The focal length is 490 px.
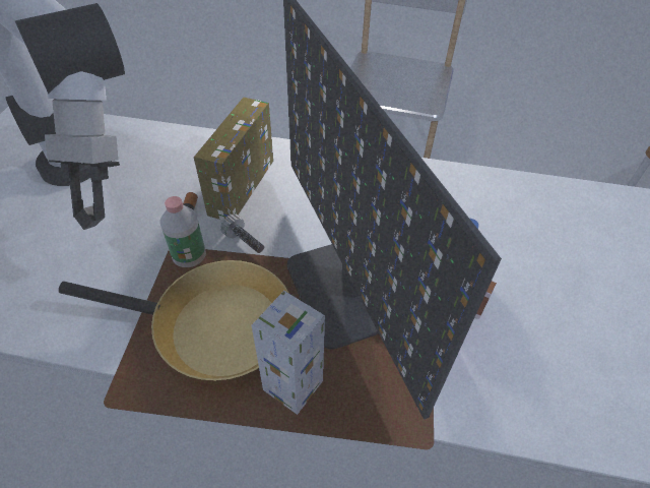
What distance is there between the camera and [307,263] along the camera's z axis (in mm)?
969

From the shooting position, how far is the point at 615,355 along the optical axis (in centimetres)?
86.2

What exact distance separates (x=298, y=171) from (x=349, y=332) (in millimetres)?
351

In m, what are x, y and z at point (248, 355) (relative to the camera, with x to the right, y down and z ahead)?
(-0.131, 0.190, 0.845)

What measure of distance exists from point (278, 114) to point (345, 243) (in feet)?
6.658

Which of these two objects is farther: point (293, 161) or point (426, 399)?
point (293, 161)

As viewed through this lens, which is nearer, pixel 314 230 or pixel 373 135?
pixel 373 135

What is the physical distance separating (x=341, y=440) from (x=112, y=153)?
117.7 cm

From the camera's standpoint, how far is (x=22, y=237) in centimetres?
101.5

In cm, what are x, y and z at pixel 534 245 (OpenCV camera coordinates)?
(43.4, 0.3, 102.4)

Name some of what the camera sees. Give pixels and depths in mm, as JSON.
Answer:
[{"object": "block", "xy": [86, 218], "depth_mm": 782}, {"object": "pan", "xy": [203, 316], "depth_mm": 894}, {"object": "box", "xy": [235, 159], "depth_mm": 975}, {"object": "bottle", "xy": [182, 233], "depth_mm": 898}]

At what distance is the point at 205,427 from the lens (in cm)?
159.5

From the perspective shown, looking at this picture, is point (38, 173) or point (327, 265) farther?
point (38, 173)

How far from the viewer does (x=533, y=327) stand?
35.25 inches

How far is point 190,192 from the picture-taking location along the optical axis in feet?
3.515

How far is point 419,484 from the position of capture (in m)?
1.494

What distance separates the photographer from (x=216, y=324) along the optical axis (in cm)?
88.3

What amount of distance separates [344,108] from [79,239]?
65.5 centimetres
